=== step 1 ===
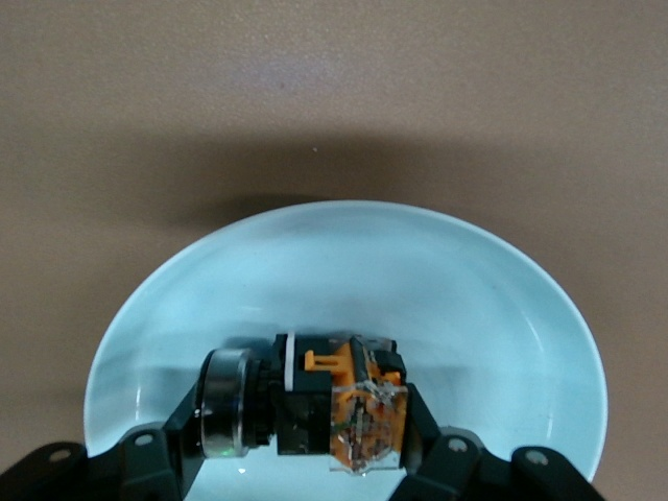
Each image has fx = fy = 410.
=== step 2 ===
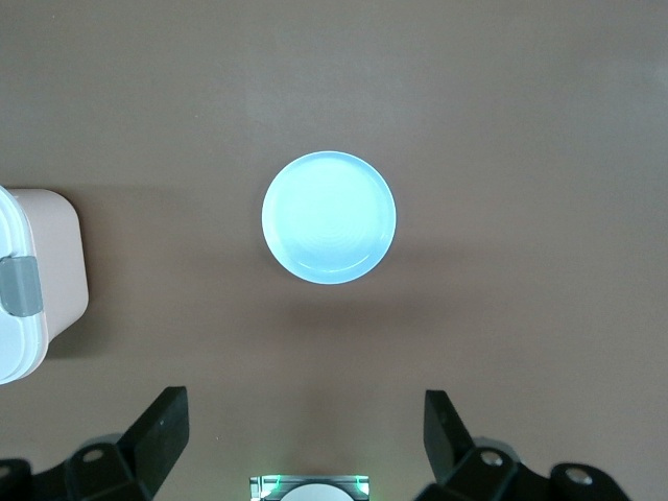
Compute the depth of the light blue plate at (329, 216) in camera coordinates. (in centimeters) 57.2cm
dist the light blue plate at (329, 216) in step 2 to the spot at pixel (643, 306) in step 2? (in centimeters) 49.7cm
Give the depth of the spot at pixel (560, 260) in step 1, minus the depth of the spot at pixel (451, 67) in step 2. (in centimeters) -39.0cm
